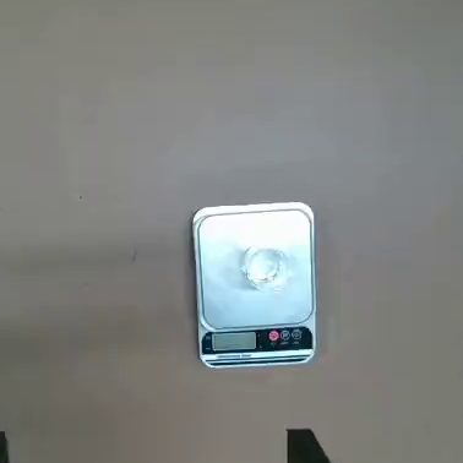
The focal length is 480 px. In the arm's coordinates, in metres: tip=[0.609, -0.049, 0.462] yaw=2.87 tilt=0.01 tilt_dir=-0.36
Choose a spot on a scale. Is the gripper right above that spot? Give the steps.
Scale: pixel (256, 282)
Spot straight below the gripper: (175, 268)
Error right in the picture ~ 0.099 m
Error up in the picture ~ -0.013 m
Picture right, in the arm's axes = (cos(yaw), sin(yaw)) = (cos(2.87), sin(2.87)) = (-0.963, 0.268)
Picture up, in the arm's axes = (-sin(yaw), cos(yaw)) = (-0.268, -0.963)
Move = error right * picture right + error up * picture up = 0.099 * (-0.963, 0.268) + (-0.013) * (-0.268, -0.963) = (-0.092, 0.039) m
New position = tip + move = (0.609, -0.049) + (-0.092, 0.039) = (0.517, -0.010) m
Distance to move = sqrt((-0.092)**2 + 0.039**2) = 0.100 m
Lined up (within 0.02 m)? 0.100 >= 0.02, so no
